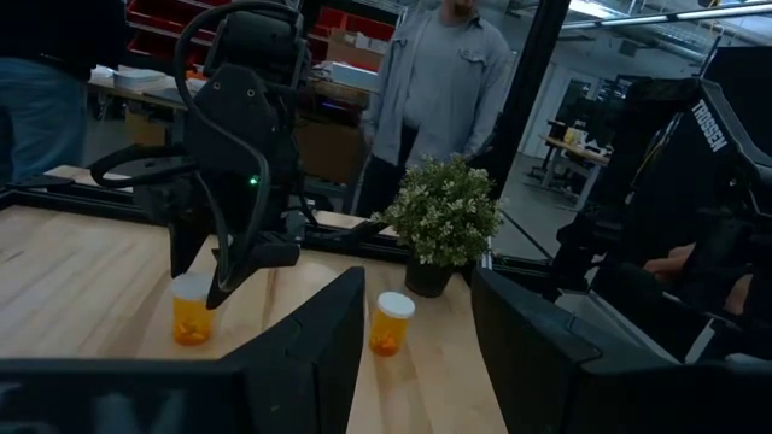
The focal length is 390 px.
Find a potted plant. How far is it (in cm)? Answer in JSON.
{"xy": [440, 217], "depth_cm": 52.6}
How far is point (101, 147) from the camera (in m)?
2.990
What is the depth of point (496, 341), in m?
0.087
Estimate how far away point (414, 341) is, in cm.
51.8
